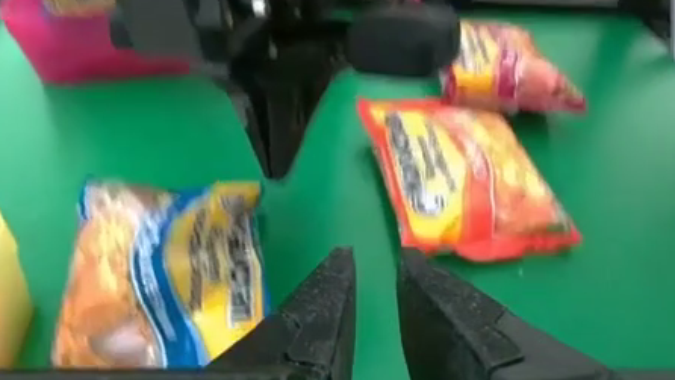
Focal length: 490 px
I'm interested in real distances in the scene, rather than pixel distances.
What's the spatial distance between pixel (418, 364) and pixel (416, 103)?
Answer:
31.4 centimeters
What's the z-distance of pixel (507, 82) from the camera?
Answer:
40.4 centimeters
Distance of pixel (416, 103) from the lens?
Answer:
38.3 centimeters
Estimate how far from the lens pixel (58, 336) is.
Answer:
23.9 centimeters
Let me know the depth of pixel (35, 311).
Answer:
27.5 centimeters
